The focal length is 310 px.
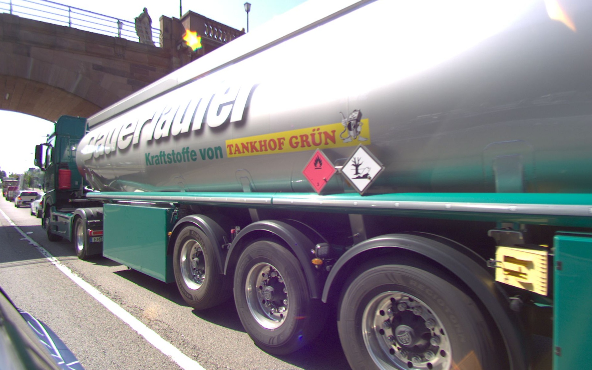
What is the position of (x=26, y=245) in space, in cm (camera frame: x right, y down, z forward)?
(-760, 173, 881)

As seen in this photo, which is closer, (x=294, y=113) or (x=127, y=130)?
(x=294, y=113)

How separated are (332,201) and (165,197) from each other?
2.84m

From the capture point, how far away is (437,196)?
6.22ft

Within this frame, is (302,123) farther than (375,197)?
Yes

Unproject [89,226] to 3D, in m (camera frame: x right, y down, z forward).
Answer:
(-4.16, 0.85, 6.33)

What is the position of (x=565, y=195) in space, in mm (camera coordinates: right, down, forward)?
(1303, 56, 1465)

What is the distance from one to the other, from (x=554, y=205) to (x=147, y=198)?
15.3 ft

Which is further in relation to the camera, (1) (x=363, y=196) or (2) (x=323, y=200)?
(2) (x=323, y=200)

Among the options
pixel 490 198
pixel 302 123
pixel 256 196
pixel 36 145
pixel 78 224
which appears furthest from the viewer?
pixel 36 145

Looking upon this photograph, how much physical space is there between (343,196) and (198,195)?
76.9 inches

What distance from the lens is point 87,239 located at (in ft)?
23.3

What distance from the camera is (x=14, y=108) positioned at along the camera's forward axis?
50.9 ft

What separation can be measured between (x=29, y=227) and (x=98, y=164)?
10.9 meters

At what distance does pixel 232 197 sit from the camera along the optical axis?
123 inches

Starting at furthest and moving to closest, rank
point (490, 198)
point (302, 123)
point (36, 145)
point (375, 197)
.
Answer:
point (36, 145) → point (302, 123) → point (375, 197) → point (490, 198)

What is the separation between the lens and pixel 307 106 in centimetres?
262

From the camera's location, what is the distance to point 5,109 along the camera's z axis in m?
15.7

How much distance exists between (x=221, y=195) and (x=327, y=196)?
1.46 m

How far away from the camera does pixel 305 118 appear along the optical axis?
2.61 metres

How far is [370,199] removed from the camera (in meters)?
2.10

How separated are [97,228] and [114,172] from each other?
56.1 inches

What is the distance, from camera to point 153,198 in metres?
4.52
